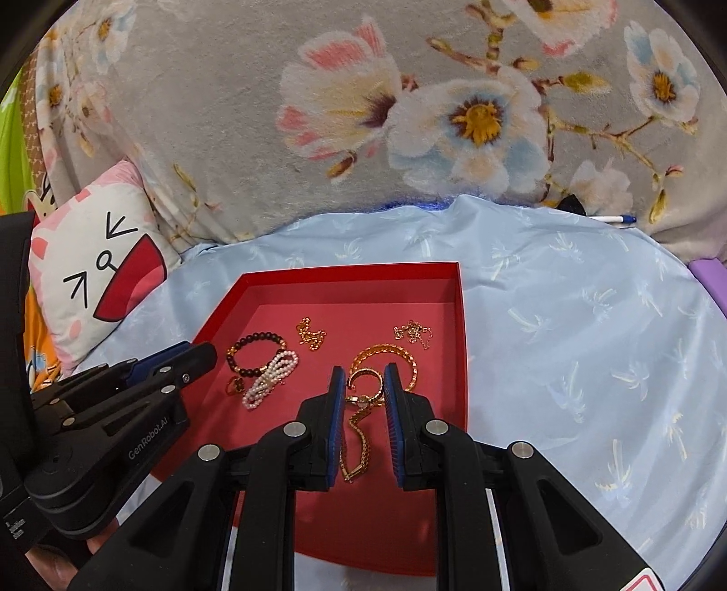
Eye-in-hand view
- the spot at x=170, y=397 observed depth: 8.8 centimetres.
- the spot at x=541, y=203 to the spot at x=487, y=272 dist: 20.2 centimetres.
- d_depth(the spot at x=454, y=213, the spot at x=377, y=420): 14.3 centimetres.
